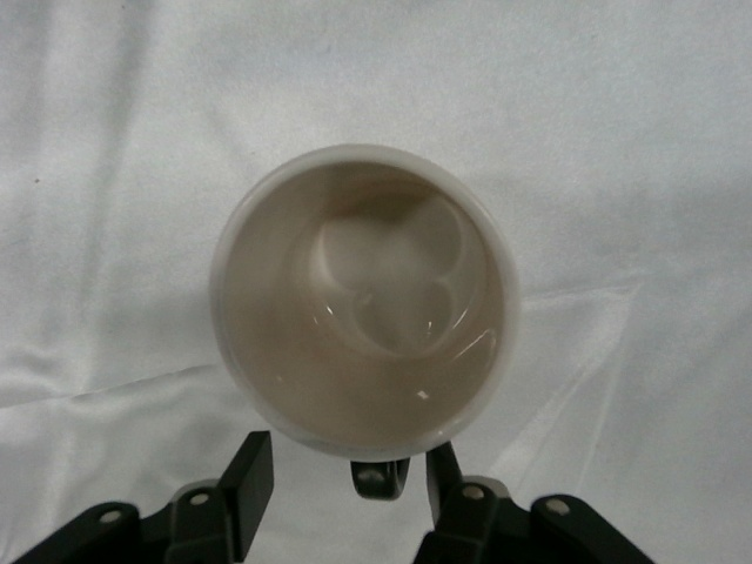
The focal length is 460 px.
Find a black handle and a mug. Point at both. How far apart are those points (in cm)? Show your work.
Black handle: pixel (378, 476), depth: about 15.1 cm
Mug: pixel (366, 300), depth: about 20.7 cm
Difference across the image: about 5.7 cm
Depth difference = 20.7 - 15.1 = 5.6 cm
Total distance = sqrt(difference across the image^2 + depth difference^2) = sqrt(5.7^2 + 5.6^2) = 8.0 cm
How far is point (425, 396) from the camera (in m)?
0.18
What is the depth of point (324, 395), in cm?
16.6
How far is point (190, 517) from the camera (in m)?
0.11
